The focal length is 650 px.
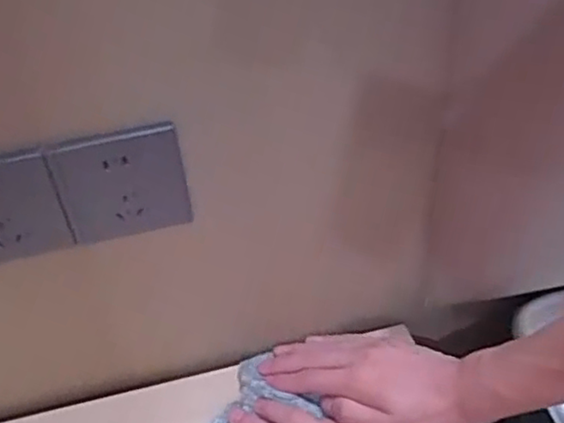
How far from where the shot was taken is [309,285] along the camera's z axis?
2.135ft

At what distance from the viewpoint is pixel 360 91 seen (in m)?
0.542

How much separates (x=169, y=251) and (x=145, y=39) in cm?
20.0

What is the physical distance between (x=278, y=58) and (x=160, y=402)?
0.317 m

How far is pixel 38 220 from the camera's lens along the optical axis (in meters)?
0.447

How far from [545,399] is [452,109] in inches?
9.08

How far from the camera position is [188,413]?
0.565 m

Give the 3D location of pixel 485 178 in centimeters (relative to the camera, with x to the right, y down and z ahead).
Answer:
(17.7, -2.9, 57.0)

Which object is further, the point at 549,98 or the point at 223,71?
the point at 223,71

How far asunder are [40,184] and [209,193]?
0.203 meters

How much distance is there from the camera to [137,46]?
1.805 feet

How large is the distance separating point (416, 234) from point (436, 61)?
0.181 m

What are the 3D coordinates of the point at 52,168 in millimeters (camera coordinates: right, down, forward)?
(-152, -29, 426)

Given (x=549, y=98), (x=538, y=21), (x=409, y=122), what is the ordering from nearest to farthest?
(x=538, y=21) → (x=549, y=98) → (x=409, y=122)

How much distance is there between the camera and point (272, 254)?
0.641 m

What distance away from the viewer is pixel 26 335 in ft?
1.907

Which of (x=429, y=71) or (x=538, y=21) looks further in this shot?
(x=429, y=71)

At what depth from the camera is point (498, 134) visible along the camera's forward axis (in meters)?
0.537

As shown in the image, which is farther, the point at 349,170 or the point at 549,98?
the point at 349,170

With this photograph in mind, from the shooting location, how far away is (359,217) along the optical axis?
24.37 inches

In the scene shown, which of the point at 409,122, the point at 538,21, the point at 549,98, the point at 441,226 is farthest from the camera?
the point at 441,226

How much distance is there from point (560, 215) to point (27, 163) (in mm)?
437

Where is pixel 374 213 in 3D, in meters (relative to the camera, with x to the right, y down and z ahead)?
(0.087, 0.002, 0.615)
